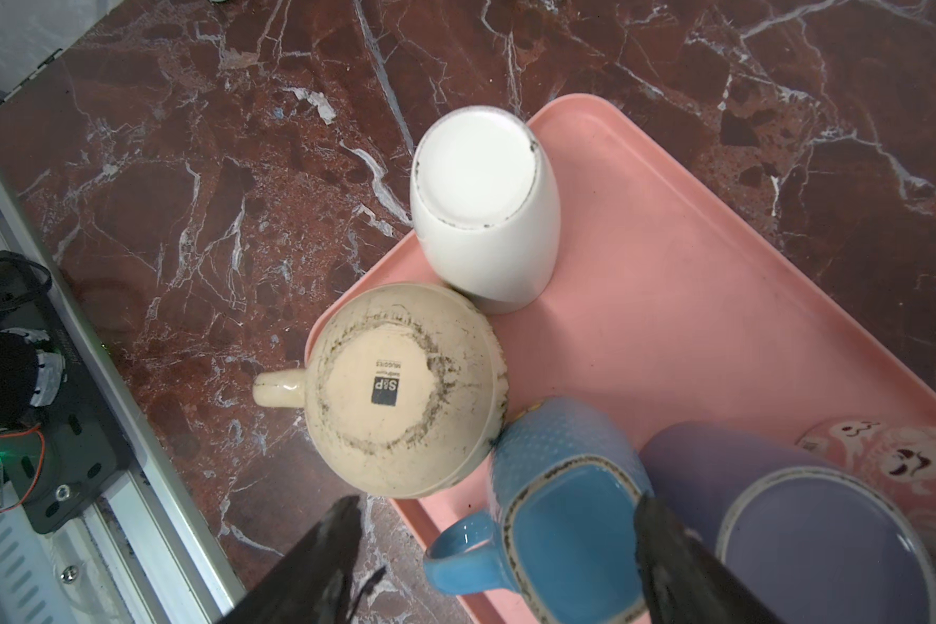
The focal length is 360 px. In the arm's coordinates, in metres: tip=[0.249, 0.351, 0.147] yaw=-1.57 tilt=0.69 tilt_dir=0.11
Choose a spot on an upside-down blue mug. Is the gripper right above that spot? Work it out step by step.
Upside-down blue mug: at (571, 517)
Spot straight below the gripper: (506, 480)
Error right in the image ≈ 0.022 m
Error up in the image ≈ -0.009 m
Image right, in the arm's axes = (cos(yaw), sin(yaw)) = (cos(-1.57), sin(-1.57)) = (0.001, -1.000)
Image up, in the arm's axes = (-sin(yaw), cos(yaw)) = (1.000, 0.001)
Move = error right × image right + error up × image up = 0.022 × (0.001, -1.000) + (-0.009) × (1.000, 0.001) = (-0.009, -0.022) m
New position = tip + move = (0.249, 0.351) + (-0.009, -0.022) = (0.240, 0.329) m
Distance to move = √((-0.009)² + (-0.022)²) = 0.024 m
Lined up (within 0.02 m)? 0.024 ≥ 0.02, so no
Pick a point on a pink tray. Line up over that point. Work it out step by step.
Pink tray: at (657, 264)
Spot straight below the gripper: (506, 480)
Error right in the image ≈ 0.093 m
Error up in the image ≈ 0.107 m
Image right, in the arm's axes = (cos(yaw), sin(yaw)) = (cos(-1.57), sin(-1.57)) = (0.001, -1.000)
Image up, in the arm's axes = (-sin(yaw), cos(yaw)) = (1.000, 0.001)
Move = error right × image right + error up × image up = 0.093 × (0.001, -1.000) + 0.107 × (1.000, 0.001) = (0.107, -0.093) m
New position = tip + move = (0.249, 0.351) + (0.107, -0.093) = (0.356, 0.258) m
Distance to move = √(0.107² + (-0.093)²) = 0.142 m
Already lined up (within 0.02 m)? 0.142 ≥ 0.02, so no
